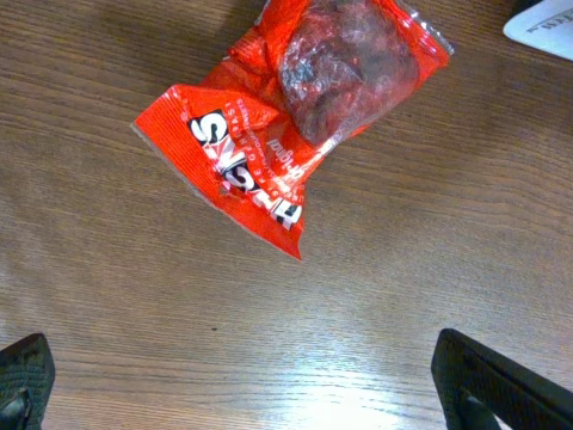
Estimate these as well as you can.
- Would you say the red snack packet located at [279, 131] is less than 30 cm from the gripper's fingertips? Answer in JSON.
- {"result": true}
